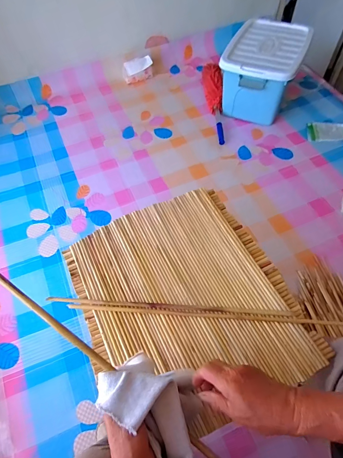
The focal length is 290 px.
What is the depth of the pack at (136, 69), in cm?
145.5
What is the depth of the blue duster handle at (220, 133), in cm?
127.5
